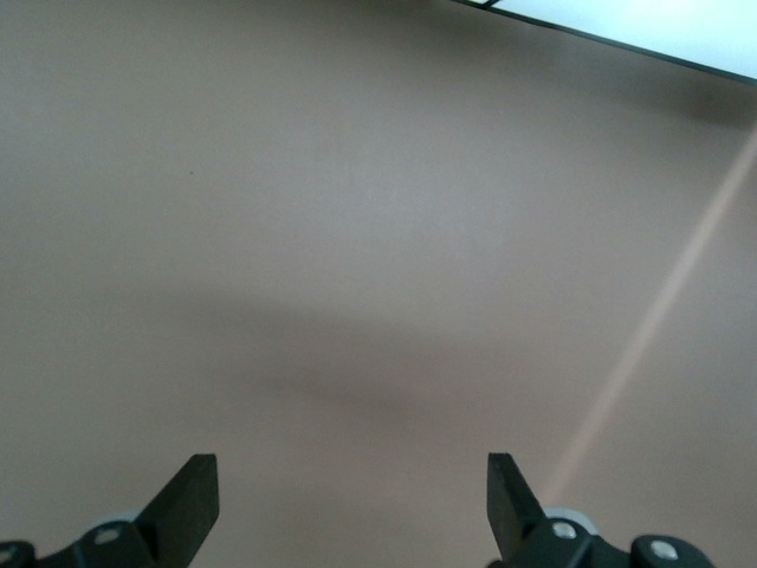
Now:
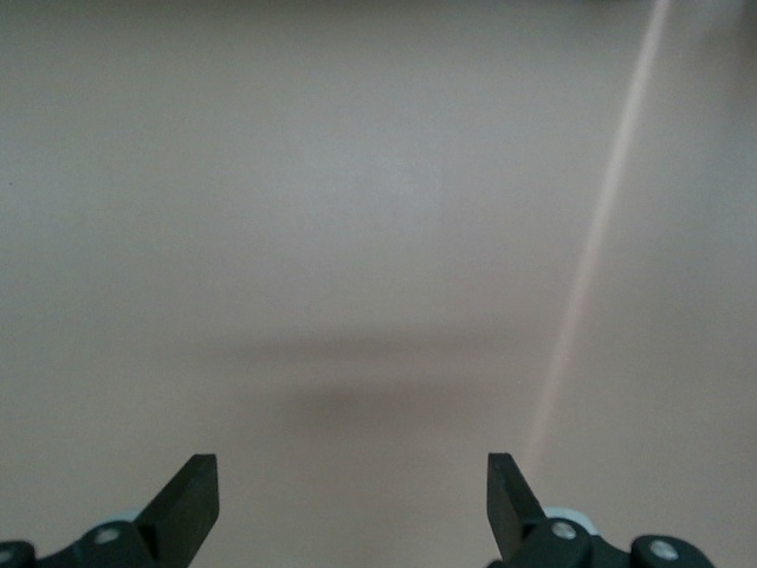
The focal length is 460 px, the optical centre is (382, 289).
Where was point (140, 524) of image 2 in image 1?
on the gripper
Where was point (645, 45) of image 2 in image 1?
[733, 175]
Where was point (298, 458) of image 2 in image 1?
[278, 503]
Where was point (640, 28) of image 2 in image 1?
[733, 158]
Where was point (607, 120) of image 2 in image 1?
[678, 239]
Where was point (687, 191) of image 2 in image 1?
[738, 329]
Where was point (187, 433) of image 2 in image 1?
[168, 450]
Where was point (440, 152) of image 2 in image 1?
[506, 228]
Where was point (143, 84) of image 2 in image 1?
[220, 78]
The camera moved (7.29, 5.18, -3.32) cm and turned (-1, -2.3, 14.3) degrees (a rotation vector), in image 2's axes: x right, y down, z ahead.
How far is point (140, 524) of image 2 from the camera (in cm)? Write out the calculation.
In image 1: it moves with the camera, so can't triangulate
Depth by eye ≈ 11.2 cm
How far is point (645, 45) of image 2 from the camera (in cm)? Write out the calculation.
In image 1: (733, 175)
Lens distortion: small
Without the rotation = (733, 175) rotated by (1, 2.3, -14.3) degrees = (723, 74)
Disparity in x = 723 - 645 = 78 px
Pixels from centre = 723 - 382 = 341 px
Depth = (focal length * move right - pixels from centre * move ahead) / disparity = (460 * 7.29 - 341 * (-3.32)) / 78 = (3353.4 - (-1132.12)) / 78 = 4485.52 / 78 = 57.5 cm
